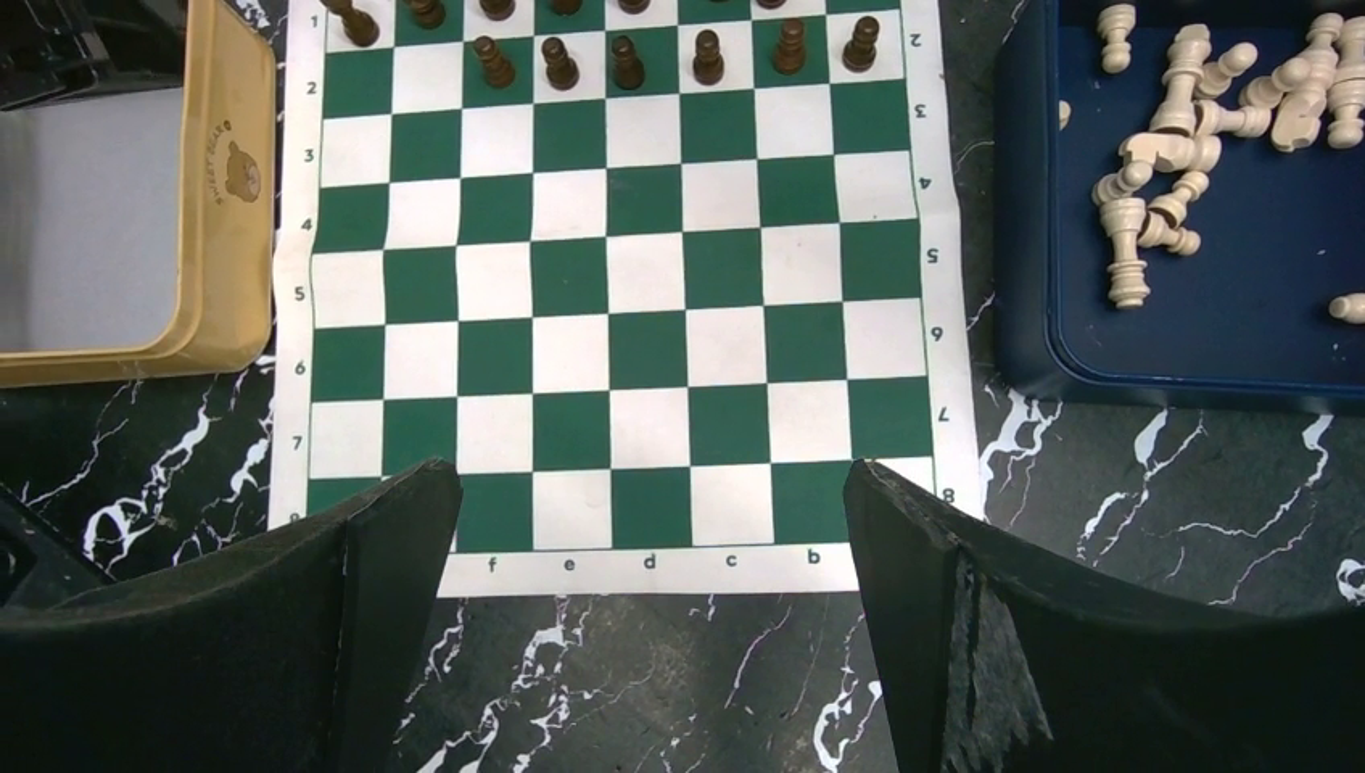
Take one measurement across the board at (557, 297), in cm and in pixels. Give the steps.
True size ~ 33.3 cm
Opposite edges: (277, 297), (961, 297)
Size in the image = 961 - 277 = 684 px
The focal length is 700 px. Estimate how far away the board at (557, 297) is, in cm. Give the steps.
Depth = focal length * true size / size in the image = 700 * 33.3 / 684 = 34.1 cm
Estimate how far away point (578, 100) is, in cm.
34.9
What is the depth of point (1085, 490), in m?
0.31
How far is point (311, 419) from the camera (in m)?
0.34
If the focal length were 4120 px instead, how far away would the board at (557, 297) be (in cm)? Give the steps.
Depth = focal length * true size / size in the image = 4120 * 33.3 / 684 = 200.6 cm
